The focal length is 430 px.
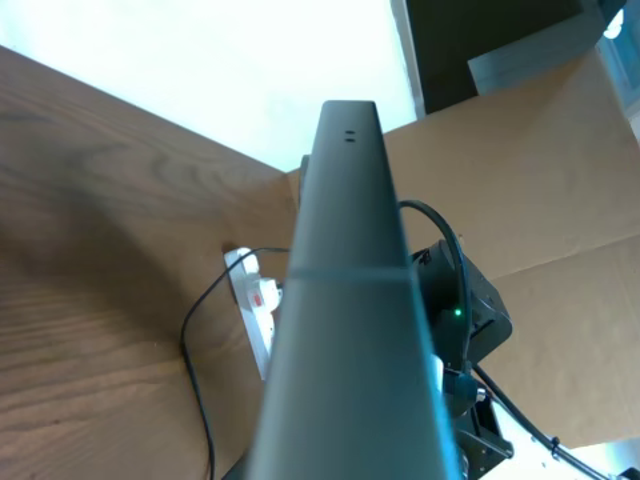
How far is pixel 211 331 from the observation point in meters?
0.593

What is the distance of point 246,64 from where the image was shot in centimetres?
59.5

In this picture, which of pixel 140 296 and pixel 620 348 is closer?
pixel 140 296

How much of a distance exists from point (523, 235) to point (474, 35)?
0.465 m

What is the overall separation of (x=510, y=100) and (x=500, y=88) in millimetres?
37

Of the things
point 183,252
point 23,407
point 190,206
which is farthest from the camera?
point 190,206

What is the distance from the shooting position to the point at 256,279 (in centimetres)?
69.1

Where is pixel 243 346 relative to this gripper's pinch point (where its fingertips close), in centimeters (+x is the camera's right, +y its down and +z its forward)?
(-12.0, 12.5, 56.4)

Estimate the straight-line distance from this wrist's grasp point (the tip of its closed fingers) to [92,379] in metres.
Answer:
0.375

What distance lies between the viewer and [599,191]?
2.928ft

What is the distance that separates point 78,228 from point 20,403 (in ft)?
0.557

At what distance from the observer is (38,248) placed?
390 mm

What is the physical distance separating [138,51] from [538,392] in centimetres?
97.3

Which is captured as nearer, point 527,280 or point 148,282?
point 148,282

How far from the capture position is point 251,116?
760 mm

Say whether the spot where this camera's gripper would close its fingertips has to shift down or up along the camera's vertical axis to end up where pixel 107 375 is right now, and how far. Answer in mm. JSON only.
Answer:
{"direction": "down", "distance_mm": 91}

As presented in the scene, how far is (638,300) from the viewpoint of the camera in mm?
867

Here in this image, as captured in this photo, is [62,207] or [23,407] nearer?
[23,407]

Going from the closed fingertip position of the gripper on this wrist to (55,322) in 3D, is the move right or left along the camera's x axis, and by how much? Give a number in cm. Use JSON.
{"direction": "left", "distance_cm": 22.9}

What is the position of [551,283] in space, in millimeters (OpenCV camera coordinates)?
(512, 96, 918)

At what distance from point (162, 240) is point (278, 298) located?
0.705 feet

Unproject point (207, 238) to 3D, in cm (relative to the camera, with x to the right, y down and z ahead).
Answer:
(-16.8, -0.3, 66.7)

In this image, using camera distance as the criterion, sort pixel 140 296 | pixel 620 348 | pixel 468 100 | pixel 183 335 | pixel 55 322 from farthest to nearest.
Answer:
pixel 468 100, pixel 620 348, pixel 183 335, pixel 140 296, pixel 55 322

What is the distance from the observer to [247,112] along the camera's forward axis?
0.739 m

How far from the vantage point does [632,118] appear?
2.152 meters

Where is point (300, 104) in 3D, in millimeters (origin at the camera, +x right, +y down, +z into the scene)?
(-32, -240, 775)

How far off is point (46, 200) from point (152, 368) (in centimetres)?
19.5
